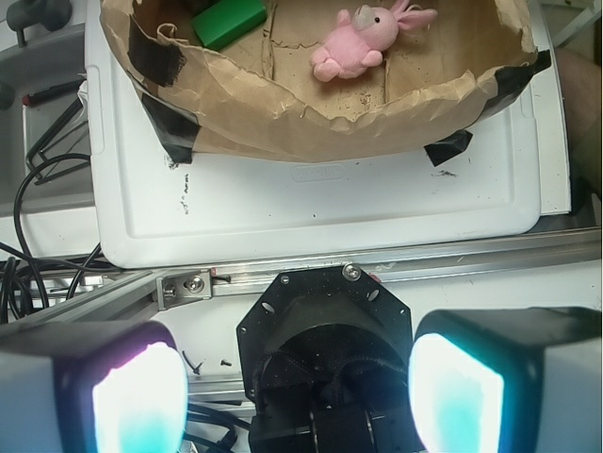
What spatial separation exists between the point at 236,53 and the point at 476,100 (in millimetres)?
219

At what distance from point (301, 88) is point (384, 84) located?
0.247 ft

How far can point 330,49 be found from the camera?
0.26 meters

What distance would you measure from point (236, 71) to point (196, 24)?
0.17 m

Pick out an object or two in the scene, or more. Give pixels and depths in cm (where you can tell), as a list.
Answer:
- tray (311, 119)
- aluminium rail (254, 275)
- bunny (362, 41): 25.3 cm

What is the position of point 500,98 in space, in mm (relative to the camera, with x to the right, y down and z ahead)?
(106, -65, 145)

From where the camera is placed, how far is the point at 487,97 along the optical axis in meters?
0.14

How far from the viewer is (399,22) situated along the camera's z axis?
0.817 ft

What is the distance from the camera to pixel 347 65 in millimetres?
260

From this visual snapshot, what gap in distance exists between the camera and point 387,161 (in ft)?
0.93

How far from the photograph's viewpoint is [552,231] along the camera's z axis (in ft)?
0.92

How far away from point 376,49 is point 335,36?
3.6 cm

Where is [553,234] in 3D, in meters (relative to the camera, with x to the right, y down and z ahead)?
(0.256, 0.003, 0.279)

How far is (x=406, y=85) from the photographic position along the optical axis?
27.0cm

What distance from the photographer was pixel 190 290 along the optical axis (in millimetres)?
282
